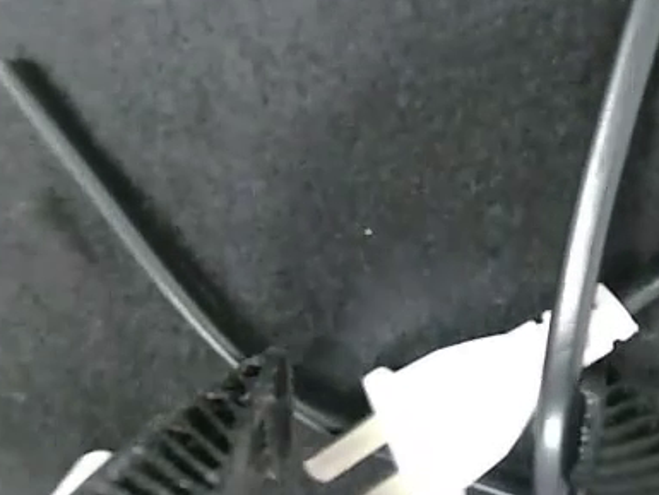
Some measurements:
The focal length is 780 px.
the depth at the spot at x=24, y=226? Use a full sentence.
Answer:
As far as I can tell, the spot at x=24, y=226 is 13.1 centimetres from the camera.
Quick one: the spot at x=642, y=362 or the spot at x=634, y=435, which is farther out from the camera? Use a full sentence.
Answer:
Of the spot at x=634, y=435 and the spot at x=642, y=362, the one with the larger depth is the spot at x=642, y=362.
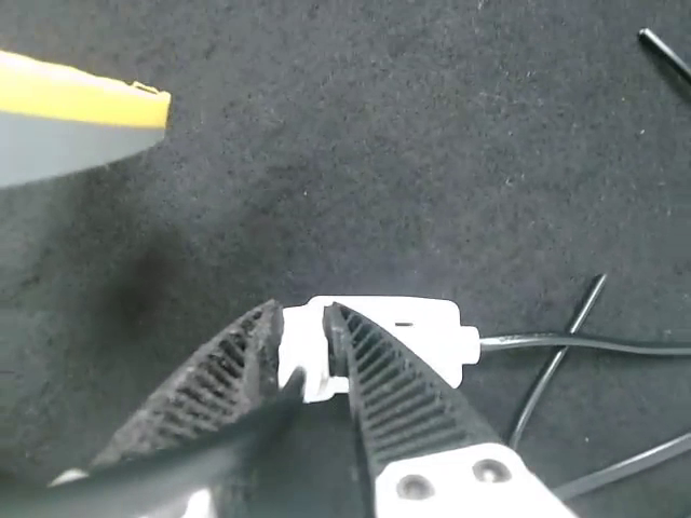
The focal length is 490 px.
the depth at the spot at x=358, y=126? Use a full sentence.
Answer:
As far as I can tell, the spot at x=358, y=126 is 18.7 centimetres from the camera.
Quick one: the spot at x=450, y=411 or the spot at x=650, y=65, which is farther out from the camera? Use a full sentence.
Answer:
Of the spot at x=650, y=65 and the spot at x=450, y=411, the one with the larger depth is the spot at x=650, y=65.
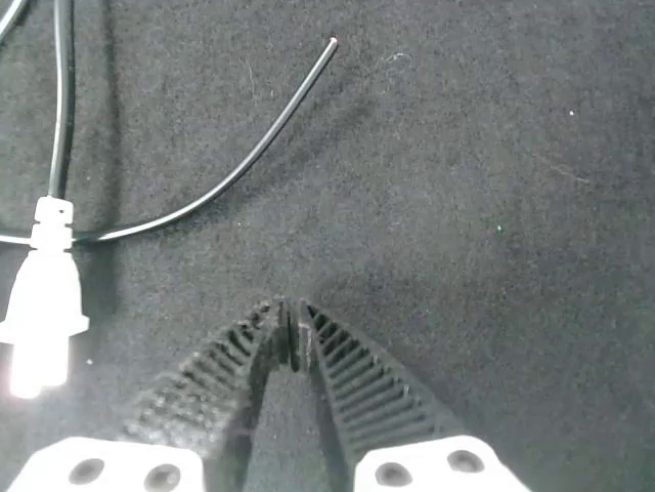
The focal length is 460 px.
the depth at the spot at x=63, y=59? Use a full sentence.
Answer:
As far as I can tell, the spot at x=63, y=59 is 14.2 centimetres from the camera.
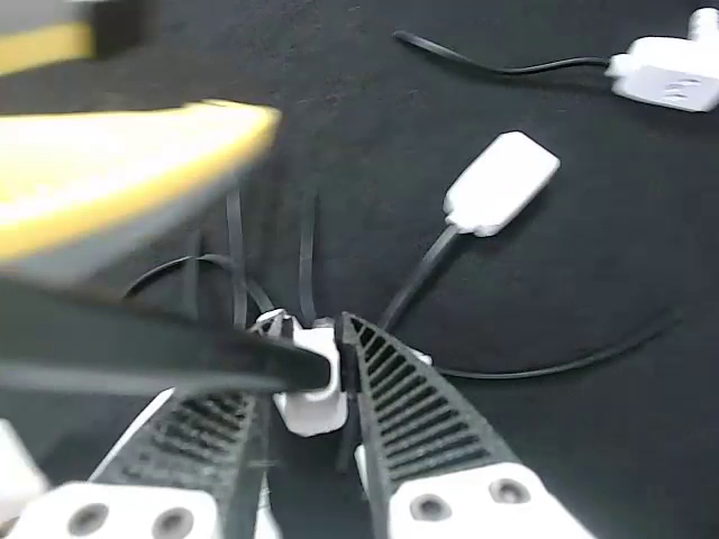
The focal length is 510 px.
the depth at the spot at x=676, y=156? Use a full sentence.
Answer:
As far as I can tell, the spot at x=676, y=156 is 27.7 centimetres from the camera.
